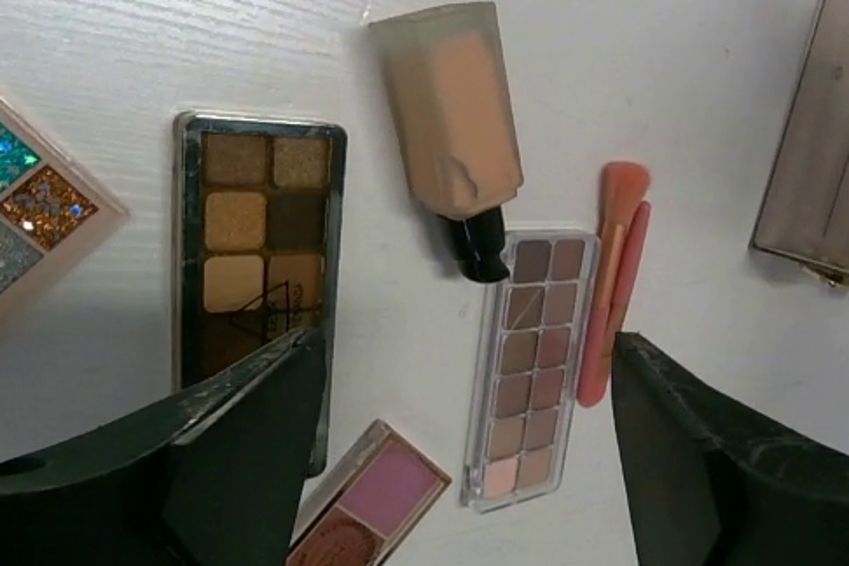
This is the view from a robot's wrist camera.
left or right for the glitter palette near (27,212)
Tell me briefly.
Hmm, left.
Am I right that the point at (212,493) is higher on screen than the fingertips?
No.
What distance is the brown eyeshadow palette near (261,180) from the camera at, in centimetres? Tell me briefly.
22.0 centimetres, roughly.
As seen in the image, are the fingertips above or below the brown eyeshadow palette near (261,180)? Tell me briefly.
The fingertips appear below the brown eyeshadow palette near (261,180) in the image.
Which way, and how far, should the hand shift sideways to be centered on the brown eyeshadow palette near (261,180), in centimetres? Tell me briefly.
I'd say 6.9 centimetres left.
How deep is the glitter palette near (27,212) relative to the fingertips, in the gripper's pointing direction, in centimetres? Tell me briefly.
The glitter palette near (27,212): 4.7 centimetres.
